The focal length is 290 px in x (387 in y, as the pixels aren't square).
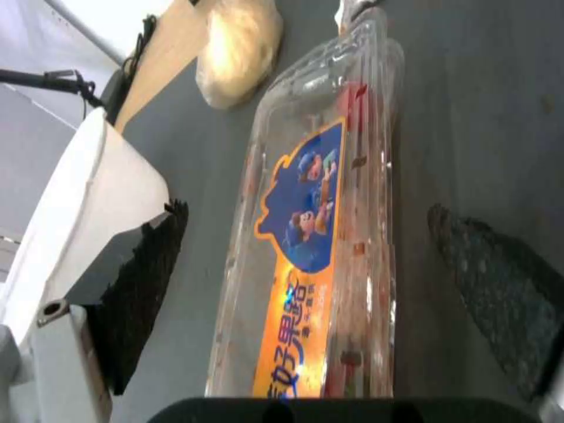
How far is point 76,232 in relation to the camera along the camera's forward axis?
0.229 meters

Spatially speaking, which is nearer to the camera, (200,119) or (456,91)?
(456,91)

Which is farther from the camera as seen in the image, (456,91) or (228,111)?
(228,111)

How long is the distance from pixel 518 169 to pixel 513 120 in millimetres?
19

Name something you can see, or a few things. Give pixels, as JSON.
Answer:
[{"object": "tray", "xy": [305, 264]}]

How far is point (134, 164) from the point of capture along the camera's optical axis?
29.6 cm

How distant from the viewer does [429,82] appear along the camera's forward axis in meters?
0.161

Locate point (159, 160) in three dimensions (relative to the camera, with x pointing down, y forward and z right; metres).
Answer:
(-0.052, 0.380, -0.166)

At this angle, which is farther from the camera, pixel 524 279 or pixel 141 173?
pixel 141 173

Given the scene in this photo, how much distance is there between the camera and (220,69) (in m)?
0.258

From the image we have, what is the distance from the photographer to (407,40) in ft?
0.591

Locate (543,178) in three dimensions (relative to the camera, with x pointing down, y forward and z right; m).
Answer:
(-0.010, 0.116, 0.107)

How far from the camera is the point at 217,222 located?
0.247m

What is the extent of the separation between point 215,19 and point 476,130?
0.722 ft

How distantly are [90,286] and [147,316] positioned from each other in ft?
0.066

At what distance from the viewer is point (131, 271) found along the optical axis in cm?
8.2

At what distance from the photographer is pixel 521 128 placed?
4.96 inches
